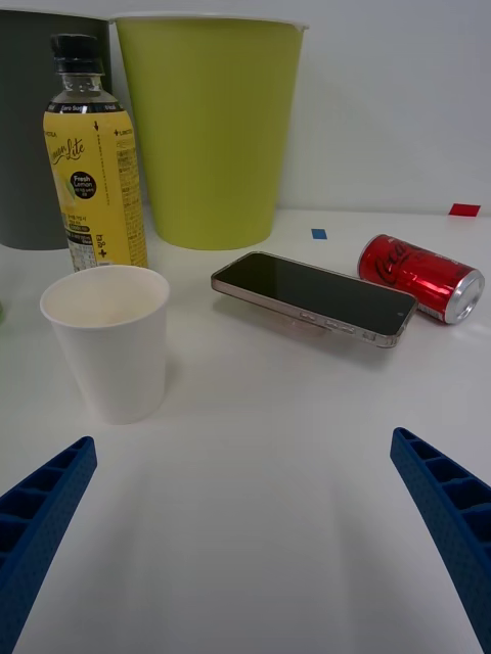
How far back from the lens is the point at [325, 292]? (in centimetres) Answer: 32.8 centimetres
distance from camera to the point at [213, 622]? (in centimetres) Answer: 16.8 centimetres
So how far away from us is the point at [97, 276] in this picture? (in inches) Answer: 10.0 inches
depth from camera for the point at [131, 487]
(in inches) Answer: 8.6 inches
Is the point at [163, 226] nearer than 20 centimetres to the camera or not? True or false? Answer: false
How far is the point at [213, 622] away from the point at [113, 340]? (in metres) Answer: 0.136 metres
